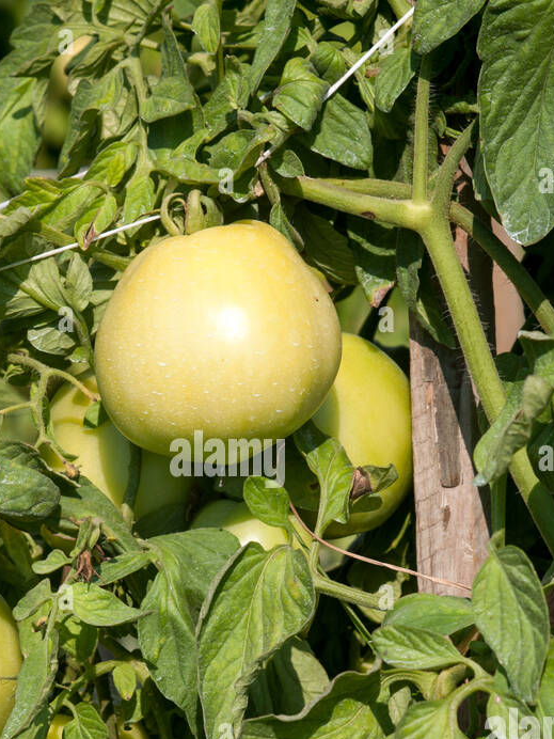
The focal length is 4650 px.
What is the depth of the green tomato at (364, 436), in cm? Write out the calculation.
Edge pixels: (389, 356), (312, 525)
Real size ≈ 6.6 cm
Apparent size = √((389 − 312)² + (525 − 356)²) = 186 px
Distance from the camera = focal length × real size ÷ apparent size = 4650 × 6.6 ÷ 186 = 165.0 cm
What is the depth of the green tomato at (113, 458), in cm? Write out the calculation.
Edge pixels: (63, 385), (181, 507)
Real size ≈ 6.0 cm
Apparent size = √((181 − 63)² + (507 − 385)²) = 170 px
Distance from the camera = focal length × real size ÷ apparent size = 4650 × 6.0 ÷ 170 = 164.1 cm
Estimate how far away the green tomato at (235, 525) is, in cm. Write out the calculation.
Edge pixels: (198, 511), (288, 541)
Real size ≈ 3.3 cm
Apparent size = √((288 − 198)² + (541 − 511)²) = 95 px
Distance from the camera = focal length × real size ÷ apparent size = 4650 × 3.3 ÷ 95 = 161.5 cm
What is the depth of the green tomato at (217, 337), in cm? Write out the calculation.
Edge pixels: (95, 337), (341, 337)
Real size ≈ 8.4 cm
Apparent size = 341 − 95 = 246 px
Distance from the camera = focal length × real size ÷ apparent size = 4650 × 8.4 ÷ 246 = 158.8 cm
